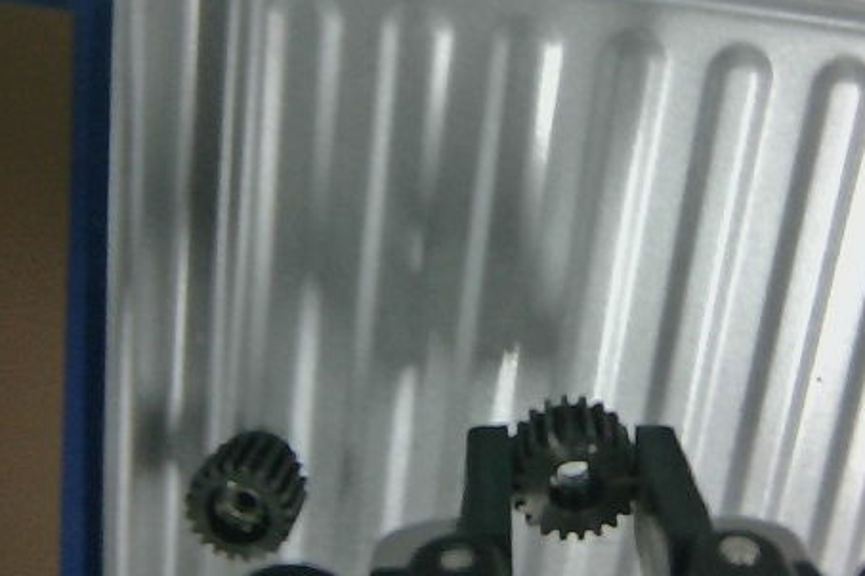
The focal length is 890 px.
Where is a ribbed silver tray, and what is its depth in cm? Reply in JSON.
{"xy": [487, 134], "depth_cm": 16.8}
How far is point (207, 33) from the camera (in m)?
0.161
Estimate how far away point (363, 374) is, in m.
0.178
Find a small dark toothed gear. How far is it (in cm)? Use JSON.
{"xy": [249, 489], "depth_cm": 16.9}
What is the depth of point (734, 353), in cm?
18.1
